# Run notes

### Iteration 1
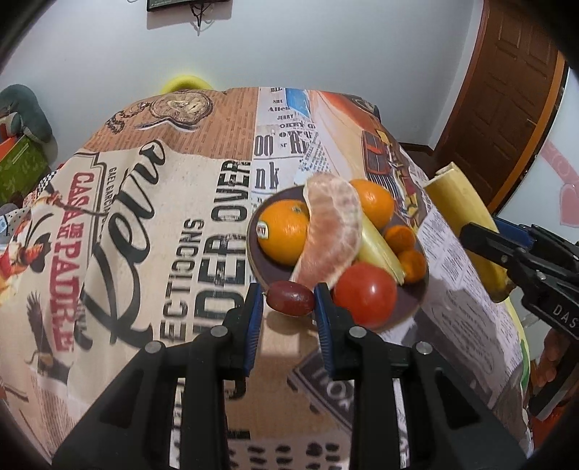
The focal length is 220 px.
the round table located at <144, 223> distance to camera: 0.209 m
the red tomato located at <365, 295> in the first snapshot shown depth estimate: 0.139 m

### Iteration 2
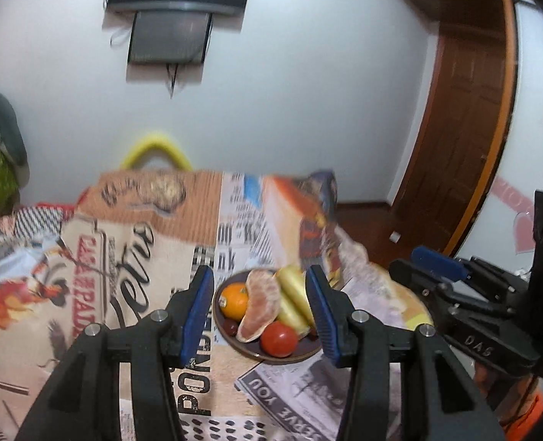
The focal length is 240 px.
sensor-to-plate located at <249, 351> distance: 0.277 m
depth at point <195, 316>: 0.081 m
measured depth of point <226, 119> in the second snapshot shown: 1.232 m
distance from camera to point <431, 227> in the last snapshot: 1.735 m
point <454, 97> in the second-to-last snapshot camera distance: 1.291 m
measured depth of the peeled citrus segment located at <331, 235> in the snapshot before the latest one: 0.165 m
